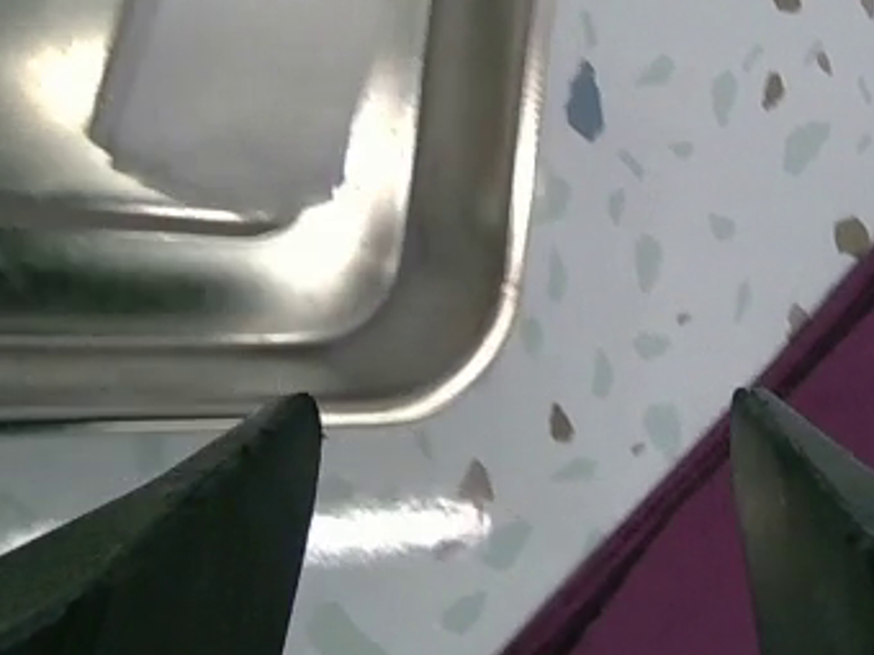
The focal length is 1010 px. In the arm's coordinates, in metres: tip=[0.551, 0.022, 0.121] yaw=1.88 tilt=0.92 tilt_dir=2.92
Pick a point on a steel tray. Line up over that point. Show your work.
Steel tray: pixel (517, 1)
Where the gripper would land: (289, 308)
Offset right in the picture: about 0.039 m
Offset up in the picture: about 0.070 m
Picture right, in the arm's axes = (cos(yaw), sin(yaw)) = (cos(1.88), sin(1.88)) = (-0.304, 0.953)
Picture up, in the arm's axes = (-sin(yaw), cos(yaw)) = (-0.953, -0.304)
Move = offset right * picture right + offset up * picture up = 0.039 * (-0.304, 0.953) + 0.070 * (-0.953, -0.304) = (-0.079, 0.016) m
Goal = tip + move = (0.551, 0.022) + (-0.079, 0.016) = (0.472, 0.038) m
Distance to move = sqrt((-0.079)^2 + 0.016^2) = 0.081 m
Lined up to begin with (within 0.02 m)? 0.081 >= 0.02, so no
